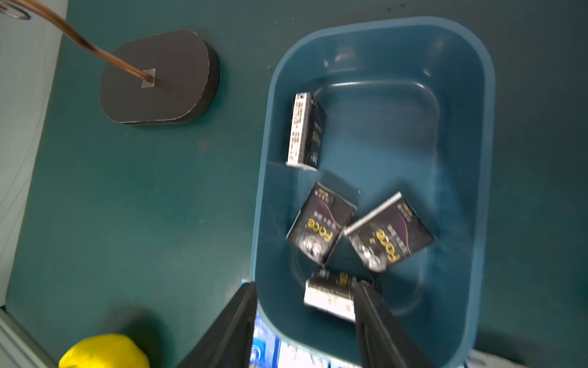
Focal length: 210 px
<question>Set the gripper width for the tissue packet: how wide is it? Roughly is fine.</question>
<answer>0.06 m.</answer>
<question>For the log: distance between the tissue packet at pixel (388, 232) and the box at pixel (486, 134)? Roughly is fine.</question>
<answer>0.10 m.</answer>
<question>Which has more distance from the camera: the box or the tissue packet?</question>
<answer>The tissue packet.</answer>
